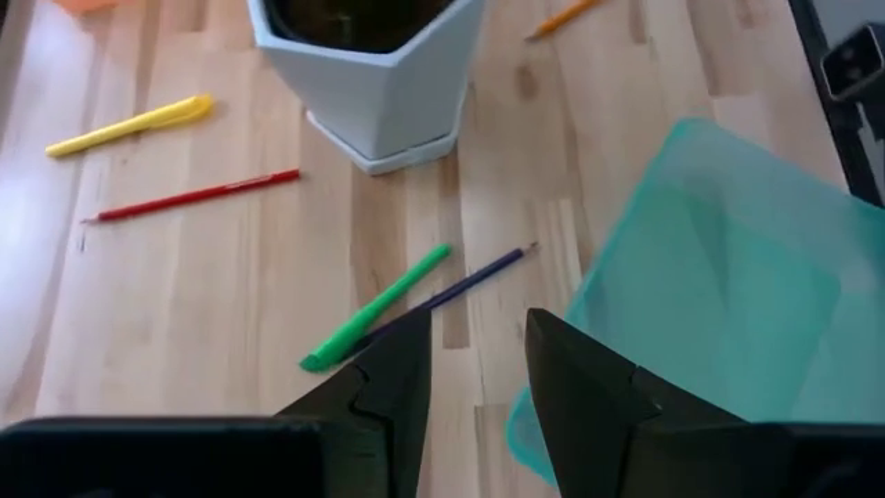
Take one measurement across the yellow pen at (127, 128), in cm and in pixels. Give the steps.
True size: about 13.8 cm
Edge pixels: (48, 154), (211, 103)
Apparent size = sqrt((211 - 48)^2 + (154 - 103)^2) = 171 px
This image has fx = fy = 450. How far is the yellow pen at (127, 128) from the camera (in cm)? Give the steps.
Depth = focal length * true size / apparent size = 450 * 13.8 / 171 = 36.3 cm
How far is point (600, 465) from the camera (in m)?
0.069
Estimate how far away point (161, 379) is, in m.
0.318
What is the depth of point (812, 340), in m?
0.326
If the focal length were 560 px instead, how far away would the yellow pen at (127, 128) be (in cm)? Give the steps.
Depth = focal length * true size / apparent size = 560 * 13.8 / 171 = 45.2 cm
